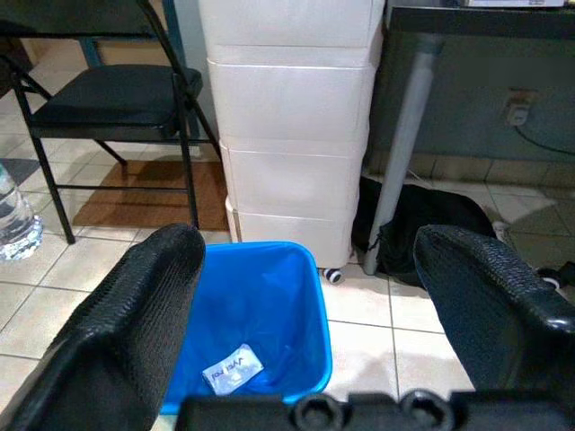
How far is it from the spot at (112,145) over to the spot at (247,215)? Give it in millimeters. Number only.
913
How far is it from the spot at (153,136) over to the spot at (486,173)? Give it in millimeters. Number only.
1068
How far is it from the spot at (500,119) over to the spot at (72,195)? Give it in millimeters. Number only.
1437
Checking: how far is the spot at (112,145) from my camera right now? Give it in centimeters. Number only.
147.7
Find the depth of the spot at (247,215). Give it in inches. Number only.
34.0
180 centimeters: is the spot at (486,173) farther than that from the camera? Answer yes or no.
no
